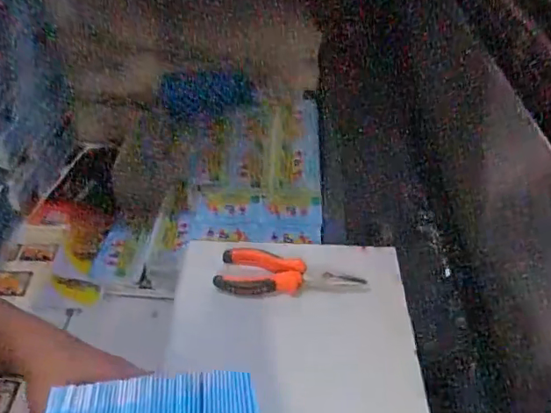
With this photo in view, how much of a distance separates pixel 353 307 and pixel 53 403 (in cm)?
31.9

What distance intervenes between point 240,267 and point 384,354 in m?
0.189

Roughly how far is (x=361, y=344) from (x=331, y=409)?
0.311ft

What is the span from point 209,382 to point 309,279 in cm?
23.1

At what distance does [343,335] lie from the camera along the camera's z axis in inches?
22.78

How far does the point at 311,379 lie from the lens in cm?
60.3

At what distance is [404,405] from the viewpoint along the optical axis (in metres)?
0.587

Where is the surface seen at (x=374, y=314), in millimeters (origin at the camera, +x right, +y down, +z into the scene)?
(108, 118, 561)

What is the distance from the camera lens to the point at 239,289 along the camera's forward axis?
556mm

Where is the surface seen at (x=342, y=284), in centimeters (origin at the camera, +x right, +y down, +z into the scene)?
(7.3, 8.5, 55.6)

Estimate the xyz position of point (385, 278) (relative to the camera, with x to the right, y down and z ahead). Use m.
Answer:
(0.119, 0.078, 0.555)

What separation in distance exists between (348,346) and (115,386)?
0.306 metres

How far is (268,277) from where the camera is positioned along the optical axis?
1.859 ft

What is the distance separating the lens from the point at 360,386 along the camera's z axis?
599 millimetres

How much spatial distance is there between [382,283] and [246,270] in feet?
0.499

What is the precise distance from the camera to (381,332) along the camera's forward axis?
571 mm

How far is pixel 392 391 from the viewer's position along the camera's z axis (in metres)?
0.587

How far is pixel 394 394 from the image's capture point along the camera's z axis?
58.7cm

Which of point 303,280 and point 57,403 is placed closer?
point 57,403

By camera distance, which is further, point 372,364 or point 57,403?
point 372,364
